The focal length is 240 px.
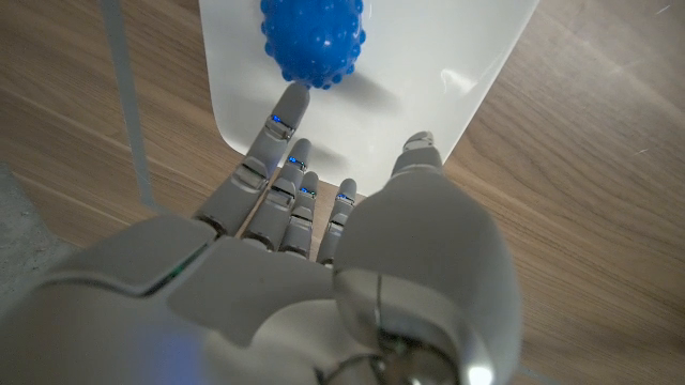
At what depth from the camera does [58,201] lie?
39.8 cm

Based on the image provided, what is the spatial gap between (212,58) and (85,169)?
30.3 cm

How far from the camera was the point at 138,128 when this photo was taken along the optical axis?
0.27 m

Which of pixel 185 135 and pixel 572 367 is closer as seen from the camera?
pixel 185 135

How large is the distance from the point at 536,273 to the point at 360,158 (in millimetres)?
252

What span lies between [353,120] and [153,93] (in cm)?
20.6

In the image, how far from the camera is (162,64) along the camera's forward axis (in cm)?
21.8

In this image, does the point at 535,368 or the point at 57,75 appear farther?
the point at 535,368

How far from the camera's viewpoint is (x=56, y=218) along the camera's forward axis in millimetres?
433

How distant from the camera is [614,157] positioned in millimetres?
190

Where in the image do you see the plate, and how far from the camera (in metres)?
(450, 64), 0.164 metres

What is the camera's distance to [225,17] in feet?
0.55

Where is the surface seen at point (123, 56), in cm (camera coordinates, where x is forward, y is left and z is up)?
(22.0, 19.9, 12.2)

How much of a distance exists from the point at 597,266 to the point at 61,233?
2.788 feet

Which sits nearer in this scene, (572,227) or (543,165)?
(543,165)

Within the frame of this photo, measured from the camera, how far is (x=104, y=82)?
0.24m

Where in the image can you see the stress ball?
(311, 40)

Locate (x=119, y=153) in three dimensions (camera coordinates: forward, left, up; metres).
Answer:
(0.300, 0.276, 0.052)

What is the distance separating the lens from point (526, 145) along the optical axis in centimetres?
19.8
